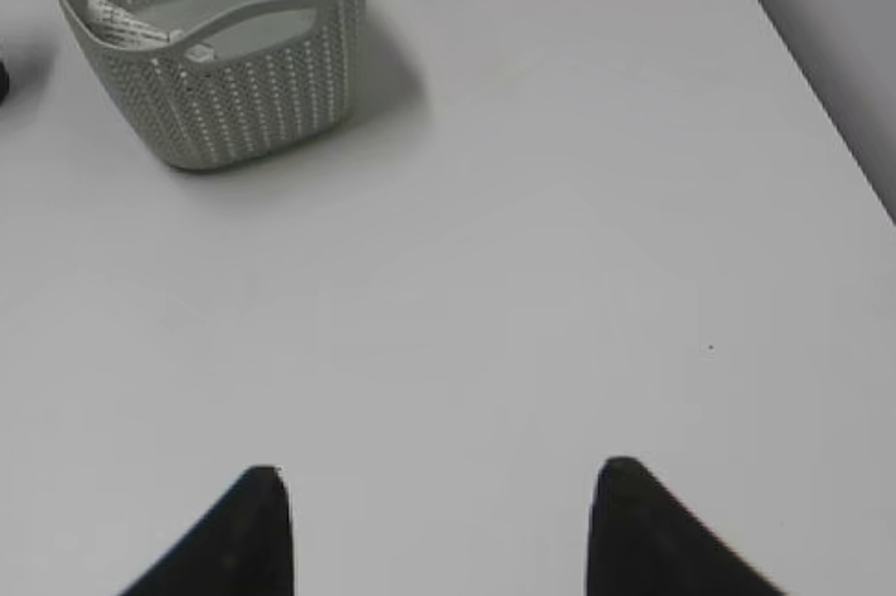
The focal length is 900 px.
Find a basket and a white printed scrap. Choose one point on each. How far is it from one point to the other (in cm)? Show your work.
Basket: pixel (256, 83), depth ≈ 45.1 cm
White printed scrap: pixel (135, 26), depth ≈ 52.0 cm
Gap in the image plane ≈ 9.9 cm
Depth gap = 52.0 − 45.1 = 6.9 cm
Distance = √(gap in the image plane² + depth gap²) = √(9.9² + 6.9²) = 12.1 cm
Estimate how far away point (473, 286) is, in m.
0.437
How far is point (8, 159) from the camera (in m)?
0.513
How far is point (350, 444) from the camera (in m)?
0.387
